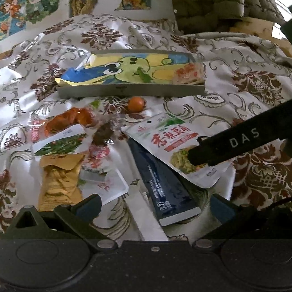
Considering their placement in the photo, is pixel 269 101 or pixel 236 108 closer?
pixel 236 108

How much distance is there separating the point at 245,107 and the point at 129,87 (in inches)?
9.90

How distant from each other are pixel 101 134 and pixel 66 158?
81mm

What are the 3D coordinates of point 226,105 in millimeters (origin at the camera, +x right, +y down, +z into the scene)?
(145, -76, 272)

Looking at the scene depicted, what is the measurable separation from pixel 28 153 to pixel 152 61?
0.450 meters

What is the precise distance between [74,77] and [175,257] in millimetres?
484

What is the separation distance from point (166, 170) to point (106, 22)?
0.716 m

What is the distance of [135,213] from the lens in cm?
16.2

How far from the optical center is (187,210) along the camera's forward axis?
159mm

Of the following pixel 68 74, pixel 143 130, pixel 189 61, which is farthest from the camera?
pixel 189 61

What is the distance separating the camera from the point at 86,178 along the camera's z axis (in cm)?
18.7

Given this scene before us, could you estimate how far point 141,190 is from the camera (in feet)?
0.619

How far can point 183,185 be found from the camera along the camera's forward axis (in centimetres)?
18.1

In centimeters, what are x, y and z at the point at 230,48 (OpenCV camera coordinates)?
(28.1, -33.9, 45.3)

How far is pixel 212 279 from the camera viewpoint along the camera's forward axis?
0.117ft

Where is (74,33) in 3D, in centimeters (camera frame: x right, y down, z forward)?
(-30.0, -46.6, 53.0)

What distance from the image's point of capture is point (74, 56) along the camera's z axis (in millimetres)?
491

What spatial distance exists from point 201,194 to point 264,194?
0.082 m

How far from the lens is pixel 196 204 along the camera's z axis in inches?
6.40

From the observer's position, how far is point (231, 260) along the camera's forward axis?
43 millimetres

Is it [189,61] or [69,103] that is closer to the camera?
[69,103]

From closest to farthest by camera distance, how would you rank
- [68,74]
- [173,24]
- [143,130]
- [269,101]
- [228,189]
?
[228,189]
[143,130]
[269,101]
[68,74]
[173,24]

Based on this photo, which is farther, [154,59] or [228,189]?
[154,59]
